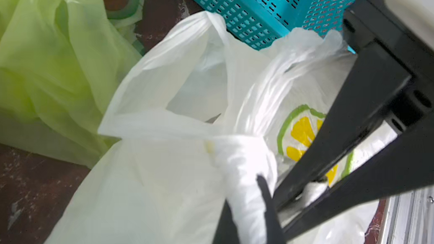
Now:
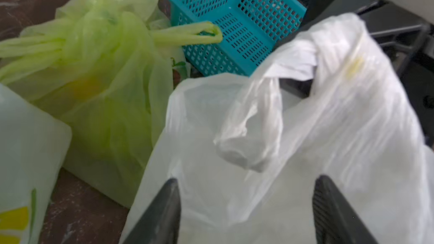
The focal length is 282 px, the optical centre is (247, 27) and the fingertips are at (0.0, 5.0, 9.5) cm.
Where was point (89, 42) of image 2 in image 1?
out of view
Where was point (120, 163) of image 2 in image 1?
[61, 129]
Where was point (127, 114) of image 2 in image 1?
[47, 79]
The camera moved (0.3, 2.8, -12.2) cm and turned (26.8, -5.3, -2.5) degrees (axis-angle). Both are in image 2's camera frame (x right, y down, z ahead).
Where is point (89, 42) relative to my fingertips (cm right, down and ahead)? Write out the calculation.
In image 1: out of view, so can't triangulate
Depth by eye: about 27.8 cm
Right of the camera = (x - centre x) * depth / focal length = (89 - 247) * 27.8 / 282 = -15.6 cm
Down from the camera = (y - centre y) * depth / focal length = (42 - 27) * 27.8 / 282 = 1.5 cm
Offset = (right, down, depth) - fingertips = (-15.6, 1.5, 27.8) - (0.0, 5.0, 9.5) = (-15.6, -3.5, 18.3) cm
Would the fingertips close on that exact spot? no
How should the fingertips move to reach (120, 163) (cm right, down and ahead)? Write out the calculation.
In image 1: (61, 129)
Lens distortion: small
Corrected for the turn = (61, 129) rotated by (-26.8, 5.3, 2.5) degrees = (33, 298)
Parallax in y = 298 - 163 = 135 px
Pixels from centre = 298 - 27 = 271 px
Depth = (focal length * move down - pixels from centre * move ahead) / parallax = (282 * 2.8 - 271 * (-12.2)) / 135 = (789.6 - (-3306.2)) / 135 = 4095.8 / 135 = 30.3 cm
Right of the camera: about -13.7 cm
Down from the camera: about 13.7 cm
Offset = (right, down, depth) - fingertips = (-13.7, 13.7, 30.3) - (0.0, 5.0, 9.5) = (-13.7, 8.7, 20.8) cm
Would the fingertips close on that exact spot? no
